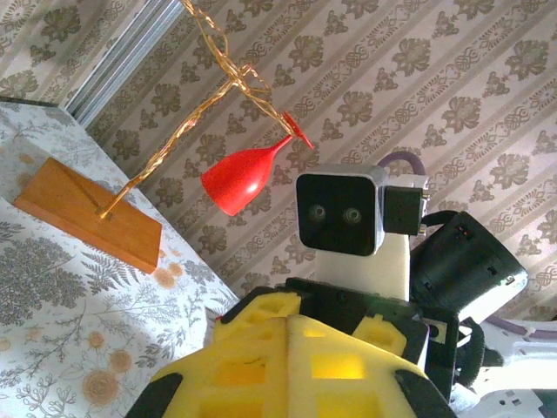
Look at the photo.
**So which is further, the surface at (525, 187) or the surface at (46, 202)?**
surface at (525, 187)

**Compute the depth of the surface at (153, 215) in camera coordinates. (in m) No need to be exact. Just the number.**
0.67

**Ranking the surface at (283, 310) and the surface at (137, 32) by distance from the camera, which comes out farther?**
surface at (137, 32)

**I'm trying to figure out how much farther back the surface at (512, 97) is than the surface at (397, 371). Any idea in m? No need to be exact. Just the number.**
0.56

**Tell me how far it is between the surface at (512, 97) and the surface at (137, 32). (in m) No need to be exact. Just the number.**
0.73

